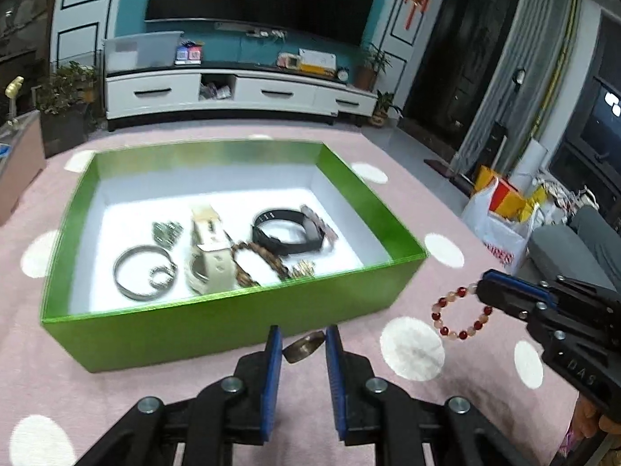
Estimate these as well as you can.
Should the camera swing right or left to bring the green box @ <154, 333> toward the centre of the view? Answer: left
If you stood beside the camera facing the same way as the lens, which side is the green box @ <154, 333> on, right or left? Answer: left
